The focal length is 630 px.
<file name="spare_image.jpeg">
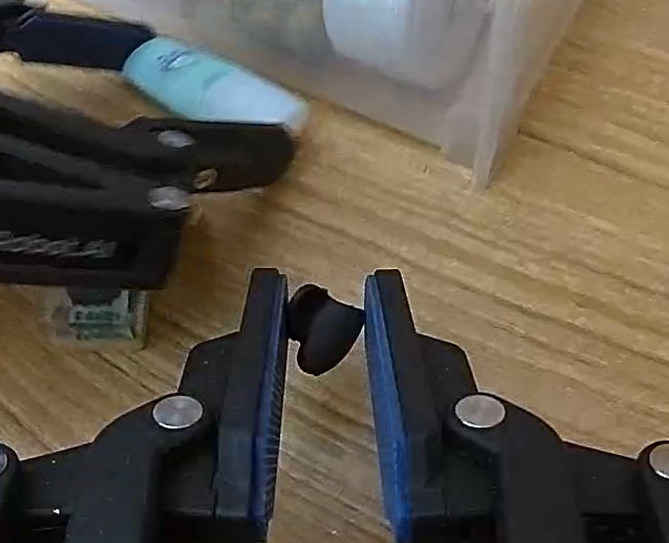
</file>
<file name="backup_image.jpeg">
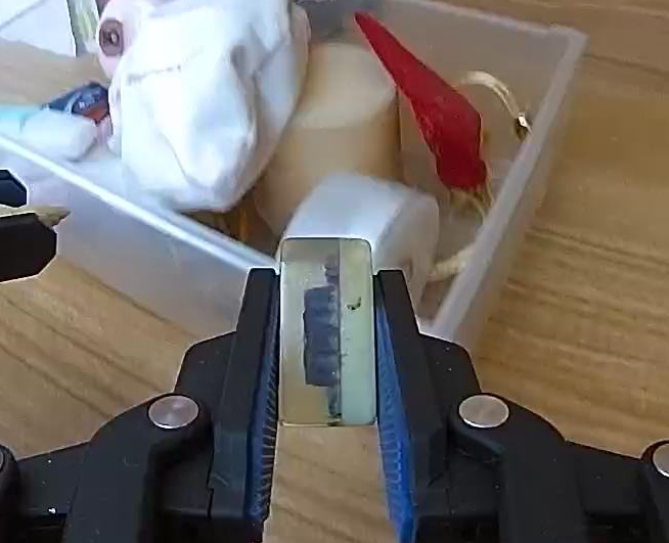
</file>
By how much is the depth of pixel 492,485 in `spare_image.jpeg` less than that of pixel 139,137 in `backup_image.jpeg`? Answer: 13.2 centimeters.
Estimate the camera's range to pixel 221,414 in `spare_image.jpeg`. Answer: 8.2 centimeters.
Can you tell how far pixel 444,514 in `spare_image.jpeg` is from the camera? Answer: 7.0 centimeters.
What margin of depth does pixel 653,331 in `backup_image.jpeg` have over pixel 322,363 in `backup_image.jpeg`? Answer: 12.4 centimeters.
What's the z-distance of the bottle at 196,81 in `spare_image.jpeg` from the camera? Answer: 18.7 centimeters.
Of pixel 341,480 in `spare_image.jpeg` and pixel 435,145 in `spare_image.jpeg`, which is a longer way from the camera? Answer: Pixel 435,145 in `spare_image.jpeg`.
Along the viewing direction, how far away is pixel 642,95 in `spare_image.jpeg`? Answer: 20.0 centimeters.
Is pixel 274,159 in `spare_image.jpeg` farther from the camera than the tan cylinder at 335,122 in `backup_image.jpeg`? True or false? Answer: False.
